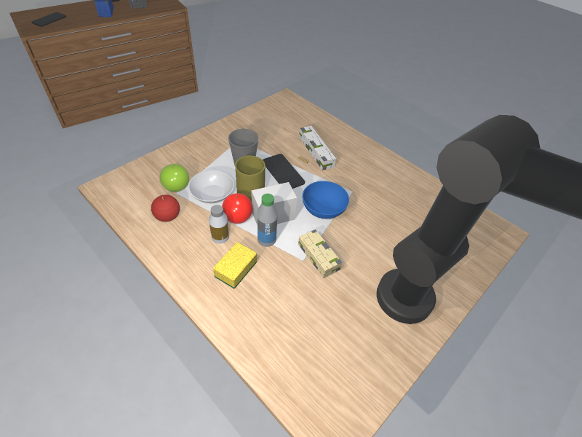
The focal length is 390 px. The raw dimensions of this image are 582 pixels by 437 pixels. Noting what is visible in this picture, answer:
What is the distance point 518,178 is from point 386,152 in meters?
0.75

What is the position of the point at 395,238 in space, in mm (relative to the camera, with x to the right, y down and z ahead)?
(285, 55, 1055)

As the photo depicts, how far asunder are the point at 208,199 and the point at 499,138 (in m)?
0.77

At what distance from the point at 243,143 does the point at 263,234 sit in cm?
36.0

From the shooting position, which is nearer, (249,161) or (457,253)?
(457,253)

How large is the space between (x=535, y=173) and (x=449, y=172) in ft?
0.38

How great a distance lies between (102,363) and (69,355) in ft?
0.42

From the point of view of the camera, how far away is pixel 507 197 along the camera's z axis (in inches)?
81.92

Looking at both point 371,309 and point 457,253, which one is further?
point 371,309

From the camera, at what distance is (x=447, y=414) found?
1.35m

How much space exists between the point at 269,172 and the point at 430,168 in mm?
1332

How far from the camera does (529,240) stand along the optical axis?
189.0cm

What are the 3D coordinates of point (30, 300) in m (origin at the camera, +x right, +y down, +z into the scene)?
(-1.033, 0.324, 1.531)

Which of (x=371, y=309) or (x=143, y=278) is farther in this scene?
(x=143, y=278)

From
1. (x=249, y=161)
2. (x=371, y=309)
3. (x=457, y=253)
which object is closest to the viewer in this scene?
(x=457, y=253)

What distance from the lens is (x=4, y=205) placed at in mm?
1841

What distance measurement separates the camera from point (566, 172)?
554 millimetres

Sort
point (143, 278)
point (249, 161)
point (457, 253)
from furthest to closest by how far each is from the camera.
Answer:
point (143, 278) → point (249, 161) → point (457, 253)

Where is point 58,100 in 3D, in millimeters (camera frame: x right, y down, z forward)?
(-1273, -644, 2116)

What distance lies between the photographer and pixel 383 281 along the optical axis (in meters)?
0.92

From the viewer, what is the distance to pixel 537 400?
1393 millimetres

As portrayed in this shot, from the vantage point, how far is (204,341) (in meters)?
1.46

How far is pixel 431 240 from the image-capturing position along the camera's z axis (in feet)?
2.35
